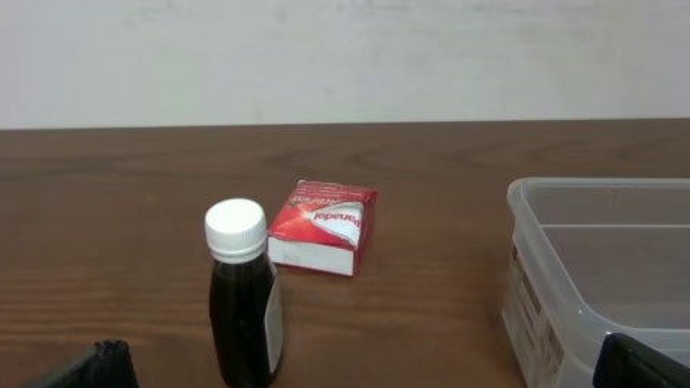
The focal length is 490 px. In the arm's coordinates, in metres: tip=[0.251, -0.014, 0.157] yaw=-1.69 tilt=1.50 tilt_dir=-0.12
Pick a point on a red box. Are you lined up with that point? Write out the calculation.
Red box: pixel (325, 217)
Going straight down, the gripper lands: below the image
Error right in the image ≈ -0.018 m
Error up in the image ≈ 0.250 m
Image right, in the arm's axes = (cos(yaw), sin(yaw)) = (cos(-1.69), sin(-1.69)) = (-0.119, -0.993)
Image up, in the arm's axes = (-sin(yaw), cos(yaw)) = (0.993, -0.119)
Move = error right × image right + error up × image up = -0.018 × (-0.119, -0.993) + 0.250 × (0.993, -0.119) = (0.250, -0.012) m
Goal = tip + move = (0.251, -0.014) + (0.250, -0.012) = (0.501, -0.026) m
Length of the move = √(0.250² + (-0.012)²) = 0.250 m
Lined up (within 0.02 m)? 0.250 ≥ 0.02, so no
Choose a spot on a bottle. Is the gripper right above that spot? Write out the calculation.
Bottle: pixel (246, 288)
Going straight down, the gripper lands: below the image
Error right in the image ≈ -0.051 m
Error up in the image ≈ 0.125 m
Image right, in the arm's axes = (cos(yaw), sin(yaw)) = (cos(-1.69), sin(-1.69)) = (-0.119, -0.993)
Image up, in the arm's axes = (-sin(yaw), cos(yaw)) = (0.993, -0.119)
Move = error right × image right + error up × image up = -0.051 × (-0.119, -0.993) + 0.125 × (0.993, -0.119) = (0.130, 0.036) m
Goal = tip + move = (0.251, -0.014) + (0.130, 0.036) = (0.381, 0.022) m
Length of the move = √(0.130² + 0.036²) = 0.135 m
Lined up (within 0.02 m)? 0.135 ≥ 0.02, so no
